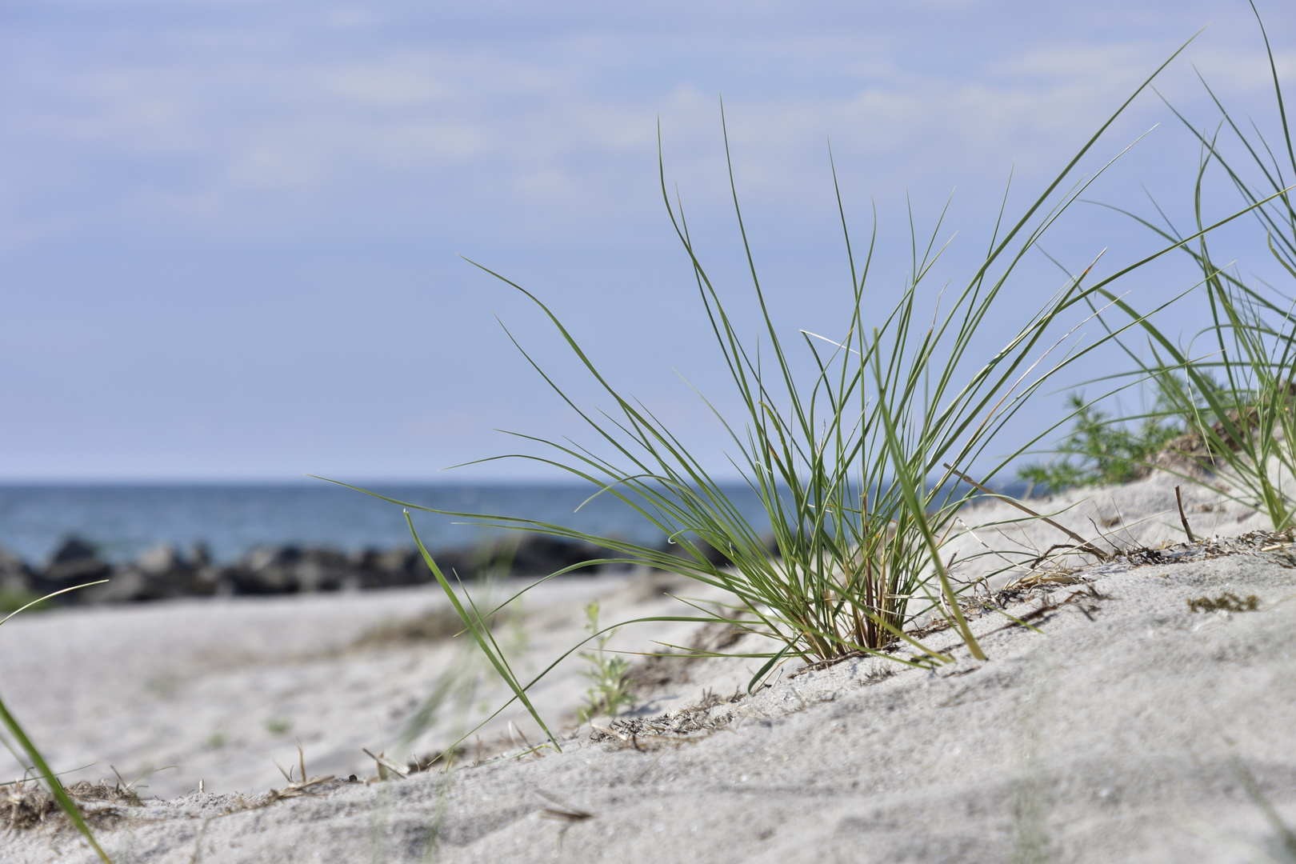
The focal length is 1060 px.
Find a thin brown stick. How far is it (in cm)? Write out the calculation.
Pixel: (1033, 514)
Edge pixels: (945, 466), (1108, 558)
Size in the image = √((1108 - 945)² + (558 - 466)²) = 187 px
Actual size ≈ 14.0 cm
Depth = focal length · actual size / size in the image = 1060 · 14.0 / 187 = 79.4 cm
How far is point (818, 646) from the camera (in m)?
0.772
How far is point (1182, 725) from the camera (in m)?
0.560
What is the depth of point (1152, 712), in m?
0.575
